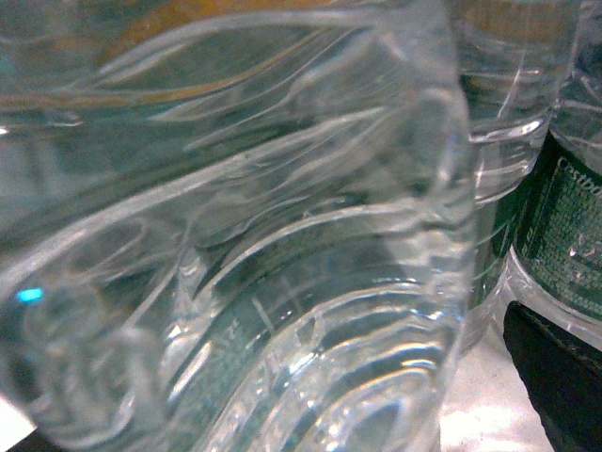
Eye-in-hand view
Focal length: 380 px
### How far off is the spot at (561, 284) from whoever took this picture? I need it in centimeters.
Around 11.4 centimeters.

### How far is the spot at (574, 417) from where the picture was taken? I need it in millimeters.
The camera is 76 millimeters from the spot at (574, 417).

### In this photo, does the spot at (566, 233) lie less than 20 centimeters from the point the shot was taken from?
Yes.

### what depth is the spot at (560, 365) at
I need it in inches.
Maybe 3.1 inches.

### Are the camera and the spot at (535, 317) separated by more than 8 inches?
No.

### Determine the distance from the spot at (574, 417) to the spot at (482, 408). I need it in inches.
It comes to 3.7 inches.

